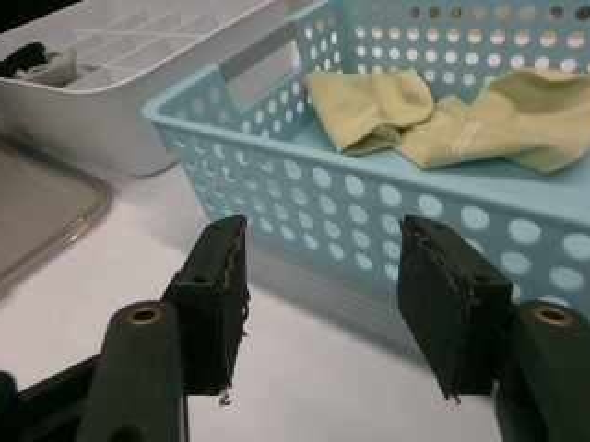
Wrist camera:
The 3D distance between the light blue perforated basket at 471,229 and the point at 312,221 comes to 0.075 meters.
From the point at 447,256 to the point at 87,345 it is 0.198 meters.
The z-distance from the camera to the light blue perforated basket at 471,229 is 0.137 meters.
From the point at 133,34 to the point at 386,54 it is 0.287 meters.
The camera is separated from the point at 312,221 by 0.191 meters.
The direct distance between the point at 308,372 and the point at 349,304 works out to 0.040 meters.
